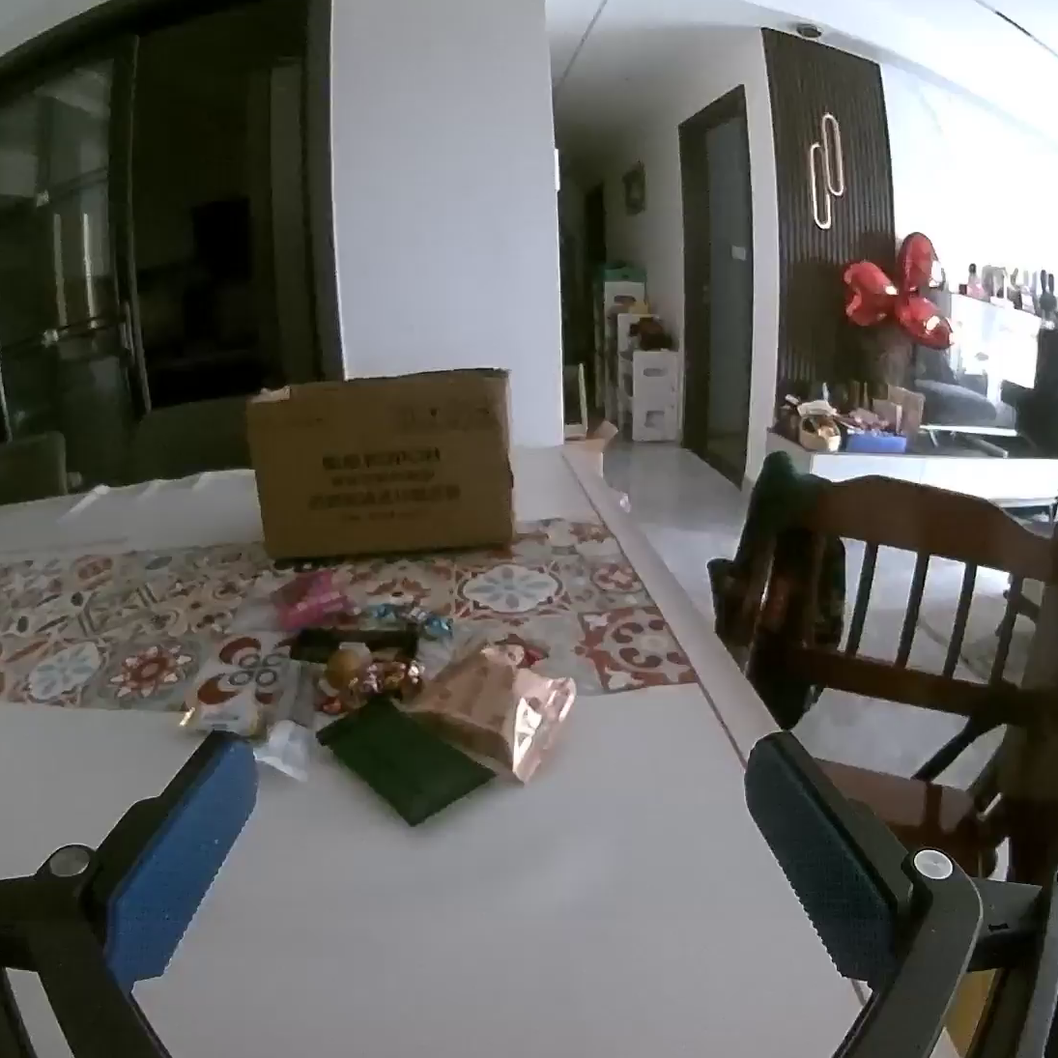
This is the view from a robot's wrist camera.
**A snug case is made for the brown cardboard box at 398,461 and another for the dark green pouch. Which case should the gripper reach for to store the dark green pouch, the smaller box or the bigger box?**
the smaller box

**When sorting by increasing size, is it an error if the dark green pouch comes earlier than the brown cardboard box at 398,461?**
no

